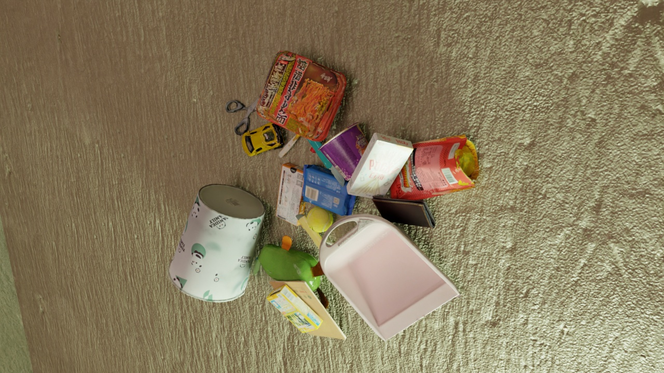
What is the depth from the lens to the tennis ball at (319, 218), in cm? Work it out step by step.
Edges: (306, 219), (333, 219)
True size parallel to the image plane ≈ 6.8 cm
Size in pixels = 333 - 306 = 27 px
Focal length ≈ 480 px
Distance = focal length * true size / size in pixels = 480 * 6.8 / 27 = 120.9 cm
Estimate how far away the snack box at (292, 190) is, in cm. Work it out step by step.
Edges: (294, 164), (289, 223)
True size parallel to the image plane ≈ 15.2 cm
Size in pixels = sqrt((294 - 289)^2 + (223 - 164)^2) = 59 px
Distance = focal length * true size / size in pixels = 480 * 15.2 / 59 = 123.7 cm
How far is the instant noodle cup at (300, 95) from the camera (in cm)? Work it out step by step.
Edges: (265, 81), (337, 112)
True size parallel to the image plane ≈ 17.8 cm
Size in pixels = sqrt((337 - 265)^2 + (112 - 81)^2) = 78 px
Distance = focal length * true size / size in pixels = 480 * 17.8 / 78 = 109.5 cm
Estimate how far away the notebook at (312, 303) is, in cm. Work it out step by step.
Edges: (269, 281), (346, 338)
True size parallel to the image plane ≈ 24.9 cm
Size in pixels = sqrt((346 - 269)^2 + (338 - 281)^2) = 96 px
Distance = focal length * true size / size in pixels = 480 * 24.9 / 96 = 124.5 cm
